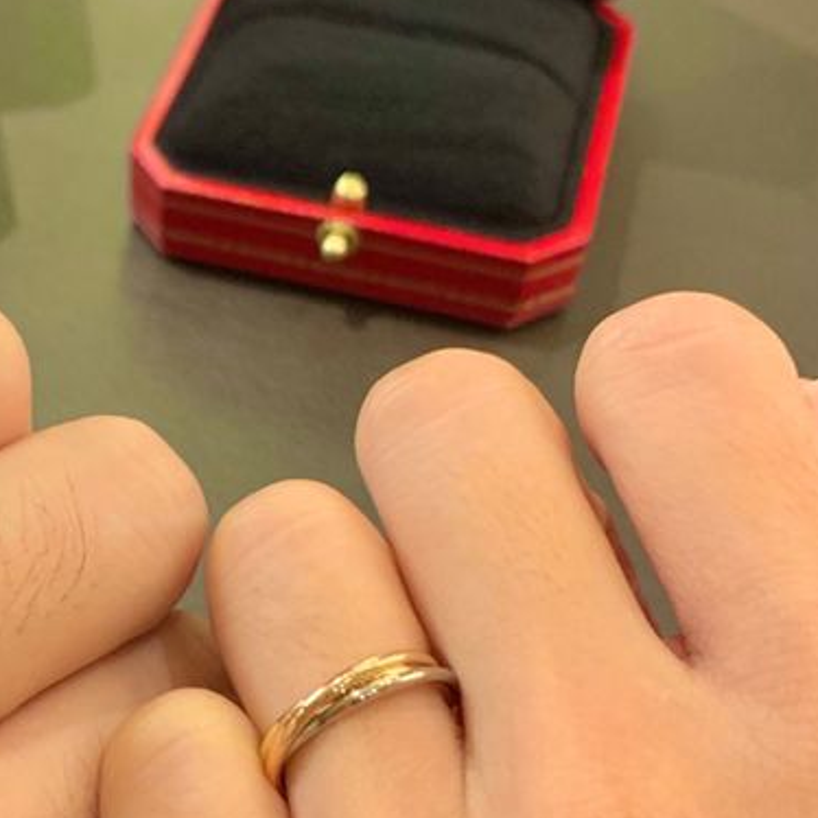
Let me know the length of the gold ring @ x=344, y=700.
1.8 cm, roughly.
